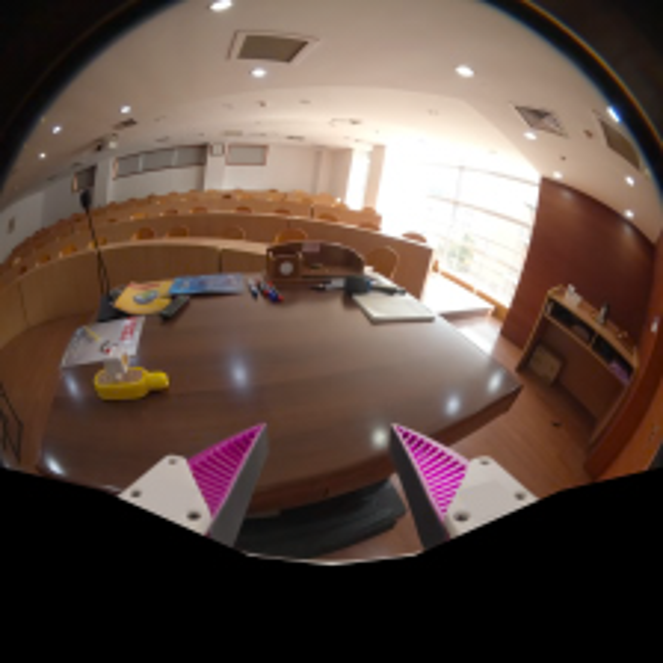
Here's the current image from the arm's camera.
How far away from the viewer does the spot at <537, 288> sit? 2.66 m
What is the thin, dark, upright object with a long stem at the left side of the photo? It looks like a gooseneck microphone on a stand.
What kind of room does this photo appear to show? A lecture hall
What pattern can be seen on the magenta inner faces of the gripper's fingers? They have a row of parallel ridges or slats.
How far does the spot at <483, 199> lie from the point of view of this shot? 3.80 m
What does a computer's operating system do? It manages the computer's hardware and lets other programs run on it.
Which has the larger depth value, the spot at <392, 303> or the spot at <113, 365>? the spot at <392, 303>
